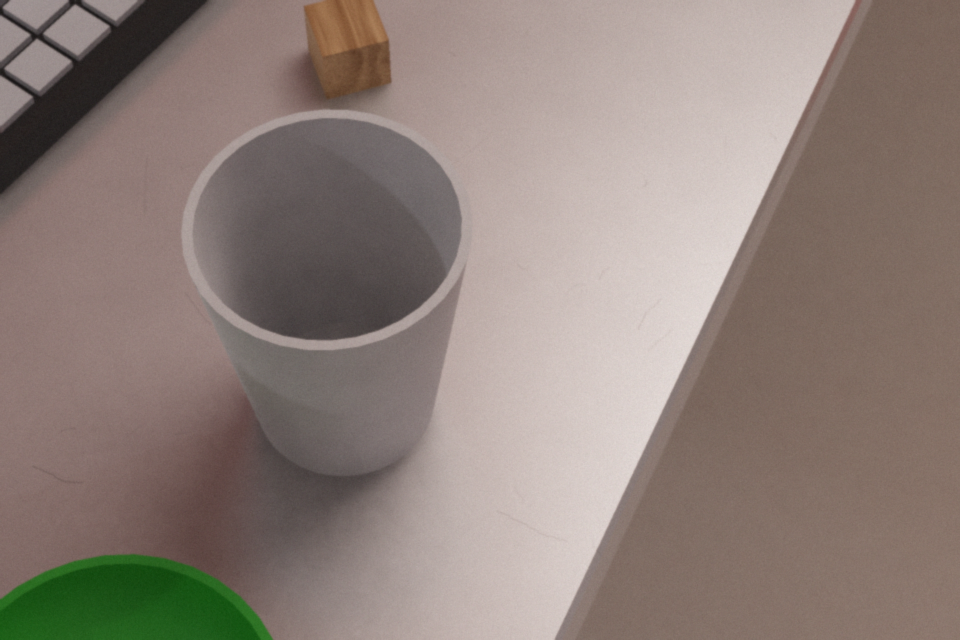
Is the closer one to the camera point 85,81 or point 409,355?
point 409,355

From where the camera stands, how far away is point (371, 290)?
65.0 cm

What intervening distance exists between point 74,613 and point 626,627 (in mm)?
1057

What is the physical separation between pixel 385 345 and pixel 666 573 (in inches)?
44.01

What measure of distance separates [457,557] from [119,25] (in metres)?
0.227

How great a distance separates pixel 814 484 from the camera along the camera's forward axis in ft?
5.536

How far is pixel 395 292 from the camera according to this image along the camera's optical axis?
0.645 metres

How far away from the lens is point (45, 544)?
627mm

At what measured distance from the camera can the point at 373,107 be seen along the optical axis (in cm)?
71.4

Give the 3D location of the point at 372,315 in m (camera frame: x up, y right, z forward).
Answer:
(0.001, -0.034, 0.659)

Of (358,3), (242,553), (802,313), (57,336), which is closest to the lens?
(242,553)

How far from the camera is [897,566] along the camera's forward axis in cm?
164.9

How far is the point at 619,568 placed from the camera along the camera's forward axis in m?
1.648

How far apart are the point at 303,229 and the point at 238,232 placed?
1.03 inches

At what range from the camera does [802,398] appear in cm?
173.0

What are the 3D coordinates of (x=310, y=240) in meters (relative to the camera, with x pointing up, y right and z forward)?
(0.024, -0.051, 0.631)

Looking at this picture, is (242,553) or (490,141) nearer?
(242,553)
